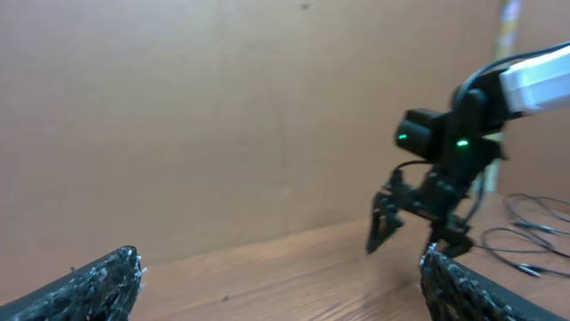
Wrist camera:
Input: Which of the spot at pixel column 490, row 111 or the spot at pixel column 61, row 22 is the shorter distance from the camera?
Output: The nearer one is the spot at pixel column 490, row 111.
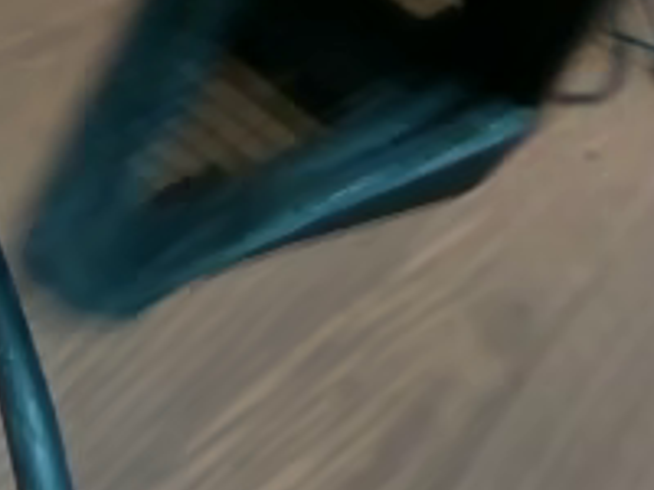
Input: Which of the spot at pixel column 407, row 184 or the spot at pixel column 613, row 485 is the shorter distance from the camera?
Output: The nearer one is the spot at pixel column 407, row 184.
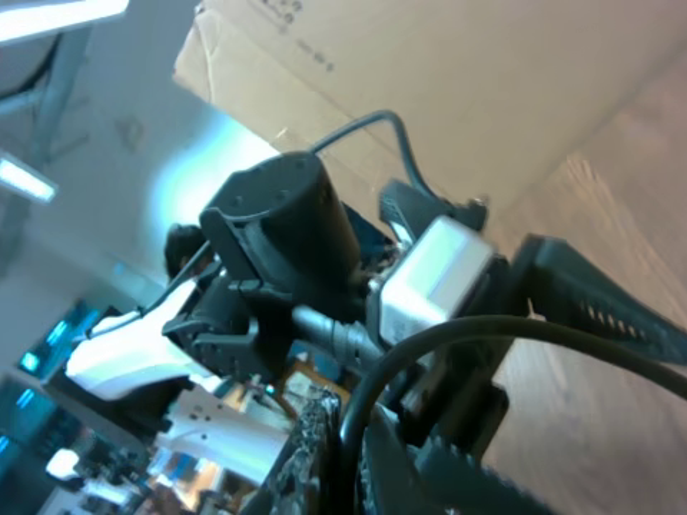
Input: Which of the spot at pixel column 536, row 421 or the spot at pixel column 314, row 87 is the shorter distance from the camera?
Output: The nearer one is the spot at pixel column 536, row 421.
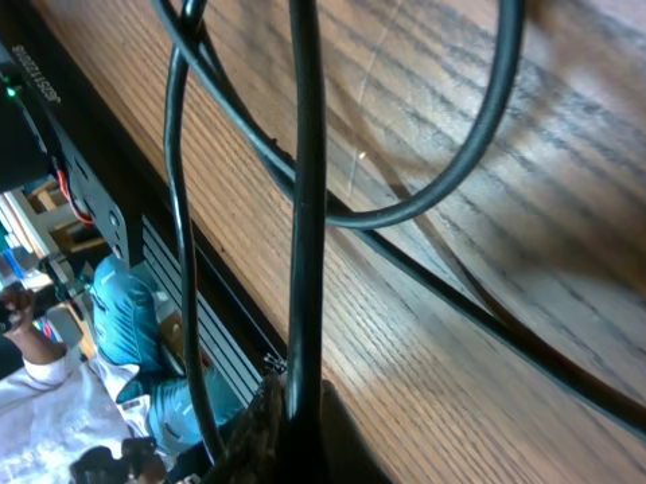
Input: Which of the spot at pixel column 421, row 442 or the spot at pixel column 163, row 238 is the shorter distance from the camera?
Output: The nearer one is the spot at pixel column 421, row 442.
